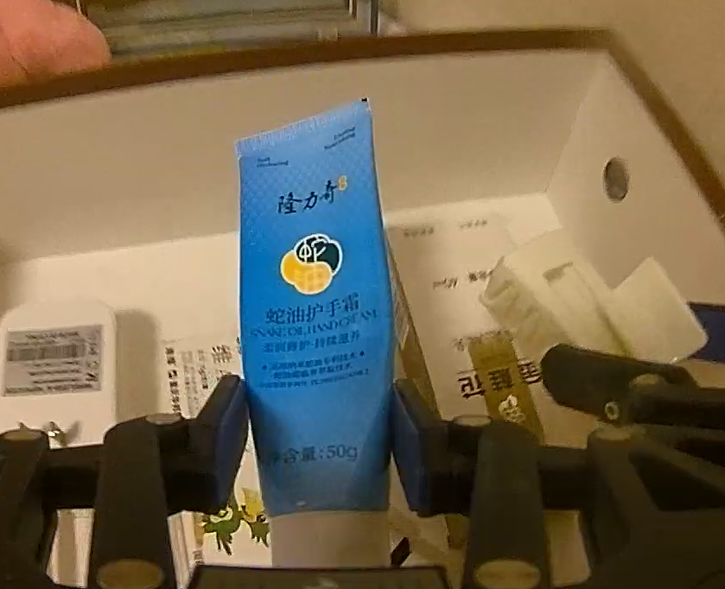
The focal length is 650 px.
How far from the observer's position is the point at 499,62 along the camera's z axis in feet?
0.86

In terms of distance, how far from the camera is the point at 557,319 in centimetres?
19.0

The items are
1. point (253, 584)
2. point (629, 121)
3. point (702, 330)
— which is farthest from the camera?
point (629, 121)

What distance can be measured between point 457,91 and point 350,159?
125 millimetres

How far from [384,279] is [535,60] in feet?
0.54

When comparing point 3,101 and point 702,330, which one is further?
point 3,101

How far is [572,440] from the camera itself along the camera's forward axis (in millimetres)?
244

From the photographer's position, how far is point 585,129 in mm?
302

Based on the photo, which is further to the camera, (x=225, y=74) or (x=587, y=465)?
(x=225, y=74)

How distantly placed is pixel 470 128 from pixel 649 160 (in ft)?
0.28

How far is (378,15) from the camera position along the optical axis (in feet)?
1.46

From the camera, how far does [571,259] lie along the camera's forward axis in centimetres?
19.9

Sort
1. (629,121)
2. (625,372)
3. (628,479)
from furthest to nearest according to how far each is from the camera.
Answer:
(629,121)
(625,372)
(628,479)

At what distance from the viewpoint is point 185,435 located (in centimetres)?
10.9

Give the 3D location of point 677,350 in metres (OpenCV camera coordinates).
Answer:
(0.099, 0.019, 0.185)

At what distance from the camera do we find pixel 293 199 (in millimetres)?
170

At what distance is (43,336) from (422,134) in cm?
19.3

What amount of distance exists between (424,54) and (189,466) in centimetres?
20.4

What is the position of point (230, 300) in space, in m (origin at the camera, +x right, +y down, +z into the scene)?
(-0.064, 0.003, 0.308)

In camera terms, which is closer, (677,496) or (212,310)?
(677,496)

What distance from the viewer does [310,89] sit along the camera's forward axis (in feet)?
0.84

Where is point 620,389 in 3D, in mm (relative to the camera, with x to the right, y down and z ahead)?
(67, 26, 157)

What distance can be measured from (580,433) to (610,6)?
226 millimetres
